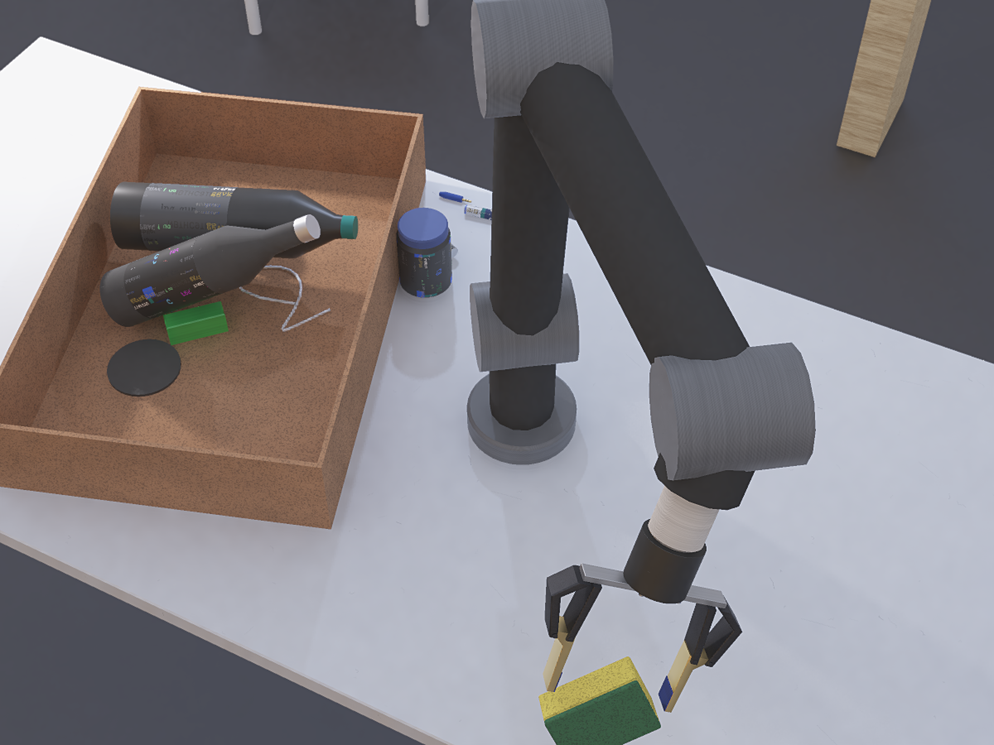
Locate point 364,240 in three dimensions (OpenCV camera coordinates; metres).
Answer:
(-0.181, -0.180, 1.940)

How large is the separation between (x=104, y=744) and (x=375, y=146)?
973 millimetres

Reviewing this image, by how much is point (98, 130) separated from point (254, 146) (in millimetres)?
258

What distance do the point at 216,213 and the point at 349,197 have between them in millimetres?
249

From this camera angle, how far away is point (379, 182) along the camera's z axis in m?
2.015

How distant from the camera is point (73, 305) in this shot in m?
1.818

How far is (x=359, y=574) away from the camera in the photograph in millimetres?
1601

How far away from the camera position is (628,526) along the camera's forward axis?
1.643m

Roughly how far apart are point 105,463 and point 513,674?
1.693 feet

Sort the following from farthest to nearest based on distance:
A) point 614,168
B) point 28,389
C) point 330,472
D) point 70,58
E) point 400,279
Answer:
point 70,58 → point 400,279 → point 28,389 → point 330,472 → point 614,168

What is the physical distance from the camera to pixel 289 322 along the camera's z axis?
6.047 ft

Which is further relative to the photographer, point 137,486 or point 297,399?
point 297,399

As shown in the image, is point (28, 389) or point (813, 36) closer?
point (28, 389)

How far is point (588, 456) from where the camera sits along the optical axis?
67.23 inches

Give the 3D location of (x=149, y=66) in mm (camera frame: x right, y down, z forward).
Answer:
(-770, -678, 3155)

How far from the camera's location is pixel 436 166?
2942mm

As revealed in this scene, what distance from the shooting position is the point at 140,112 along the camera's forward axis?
197.2 cm
